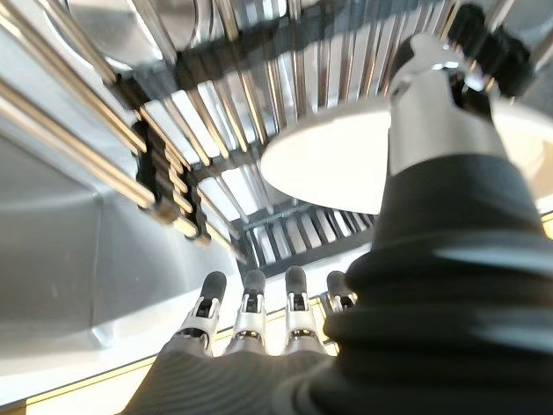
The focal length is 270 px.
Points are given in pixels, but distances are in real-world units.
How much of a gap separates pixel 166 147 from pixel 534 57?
0.200 m

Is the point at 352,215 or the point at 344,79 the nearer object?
the point at 344,79

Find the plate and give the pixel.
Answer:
(328,167)

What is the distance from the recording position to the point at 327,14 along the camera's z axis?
5.60 inches

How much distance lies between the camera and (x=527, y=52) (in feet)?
0.450

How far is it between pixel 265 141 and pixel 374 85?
0.284ft

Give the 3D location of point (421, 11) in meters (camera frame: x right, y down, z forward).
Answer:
(0.082, -0.111, 0.157)

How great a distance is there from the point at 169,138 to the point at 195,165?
3.3 centimetres

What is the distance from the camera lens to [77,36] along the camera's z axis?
0.114 m

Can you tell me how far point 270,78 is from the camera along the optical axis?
165 millimetres

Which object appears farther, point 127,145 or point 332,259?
point 332,259

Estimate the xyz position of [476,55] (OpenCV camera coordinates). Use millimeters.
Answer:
(114, -87, 157)

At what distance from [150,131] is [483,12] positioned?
19.1 centimetres

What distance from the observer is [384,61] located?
18.0 centimetres

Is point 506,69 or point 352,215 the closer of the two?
point 506,69

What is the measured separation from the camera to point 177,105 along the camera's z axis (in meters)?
0.162

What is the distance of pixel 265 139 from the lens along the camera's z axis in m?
0.206

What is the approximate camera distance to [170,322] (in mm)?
351
